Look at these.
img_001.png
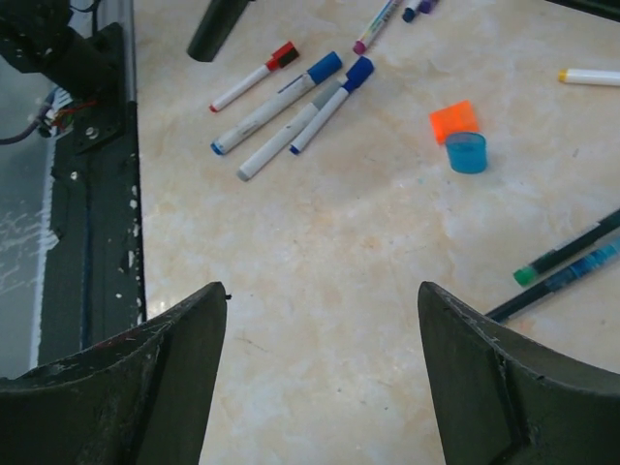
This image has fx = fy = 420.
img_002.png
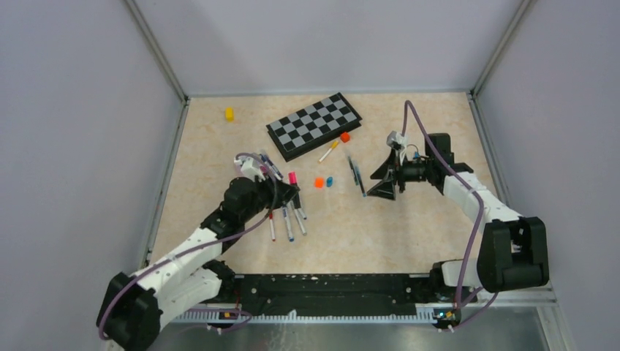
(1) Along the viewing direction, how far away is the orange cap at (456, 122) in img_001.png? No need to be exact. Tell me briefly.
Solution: That's 30 centimetres.
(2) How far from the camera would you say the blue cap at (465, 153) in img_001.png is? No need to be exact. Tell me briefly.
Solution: I'd estimate 27 centimetres.
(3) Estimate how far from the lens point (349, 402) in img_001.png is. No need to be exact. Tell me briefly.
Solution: I'd say 27 centimetres.
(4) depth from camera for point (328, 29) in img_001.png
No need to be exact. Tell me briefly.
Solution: 41 centimetres.
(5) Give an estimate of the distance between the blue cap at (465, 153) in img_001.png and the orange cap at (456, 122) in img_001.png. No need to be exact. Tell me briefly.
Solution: About 4 centimetres, straight-line.
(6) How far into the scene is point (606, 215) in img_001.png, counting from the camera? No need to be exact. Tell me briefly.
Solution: Point (606, 215) in img_001.png sits about 25 centimetres away.
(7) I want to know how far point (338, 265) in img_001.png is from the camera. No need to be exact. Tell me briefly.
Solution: I'd estimate 31 centimetres.
